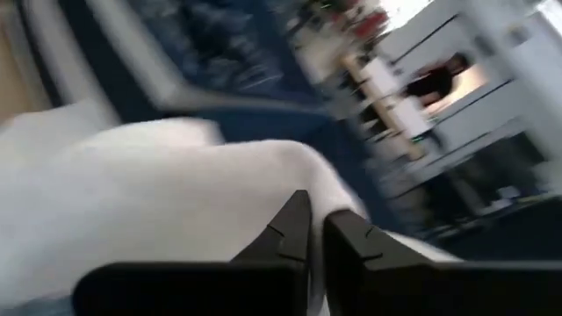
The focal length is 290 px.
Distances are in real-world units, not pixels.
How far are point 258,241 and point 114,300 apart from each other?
0.113ft

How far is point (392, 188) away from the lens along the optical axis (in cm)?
327.9

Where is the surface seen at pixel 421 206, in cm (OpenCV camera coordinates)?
(163.1, 58.3, 327.8)

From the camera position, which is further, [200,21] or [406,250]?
[200,21]

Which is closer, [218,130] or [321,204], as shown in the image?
[321,204]

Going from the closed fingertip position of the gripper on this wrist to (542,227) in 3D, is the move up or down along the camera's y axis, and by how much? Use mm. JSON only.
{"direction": "down", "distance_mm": 695}

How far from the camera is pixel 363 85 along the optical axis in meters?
2.99

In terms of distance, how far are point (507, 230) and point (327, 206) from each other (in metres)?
3.76

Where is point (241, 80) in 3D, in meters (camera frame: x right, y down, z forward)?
(-0.051, -0.101, 0.379)

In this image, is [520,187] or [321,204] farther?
[520,187]

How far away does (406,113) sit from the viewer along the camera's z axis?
2.81 m

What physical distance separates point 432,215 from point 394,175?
629 mm

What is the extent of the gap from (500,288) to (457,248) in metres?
3.77

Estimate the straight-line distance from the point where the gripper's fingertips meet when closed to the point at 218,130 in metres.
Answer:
0.16

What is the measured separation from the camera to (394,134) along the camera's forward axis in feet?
9.82

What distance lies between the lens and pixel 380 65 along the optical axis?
2.90 metres

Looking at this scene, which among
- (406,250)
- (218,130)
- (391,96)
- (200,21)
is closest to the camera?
(406,250)

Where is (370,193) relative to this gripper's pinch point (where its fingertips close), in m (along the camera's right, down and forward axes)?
(0.113, 0.033, 0.283)

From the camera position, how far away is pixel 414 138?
284.1cm

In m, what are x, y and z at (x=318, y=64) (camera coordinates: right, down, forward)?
(0.514, -1.242, 3.869)

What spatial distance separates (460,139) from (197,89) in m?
3.60

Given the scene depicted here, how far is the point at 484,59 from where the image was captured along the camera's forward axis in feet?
10.22

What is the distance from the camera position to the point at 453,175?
3156 millimetres

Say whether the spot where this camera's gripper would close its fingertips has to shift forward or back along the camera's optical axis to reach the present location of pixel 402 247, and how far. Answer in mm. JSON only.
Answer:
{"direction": "back", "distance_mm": 45}

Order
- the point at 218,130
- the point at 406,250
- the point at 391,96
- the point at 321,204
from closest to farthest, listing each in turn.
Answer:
the point at 406,250 < the point at 321,204 < the point at 218,130 < the point at 391,96

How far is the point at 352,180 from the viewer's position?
1.305ft

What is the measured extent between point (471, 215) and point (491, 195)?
0.29 m
